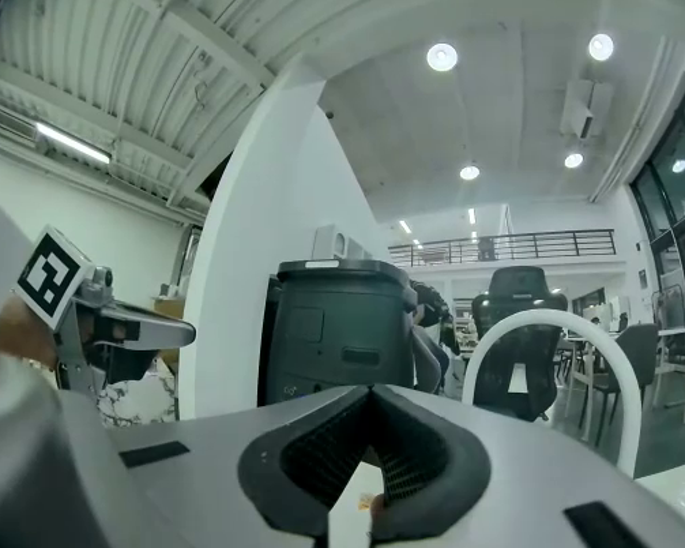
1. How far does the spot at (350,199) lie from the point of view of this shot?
322 centimetres
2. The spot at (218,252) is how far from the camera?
66 centimetres
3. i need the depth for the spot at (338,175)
301 centimetres
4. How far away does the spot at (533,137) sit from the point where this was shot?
316 centimetres
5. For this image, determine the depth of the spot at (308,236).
228 centimetres
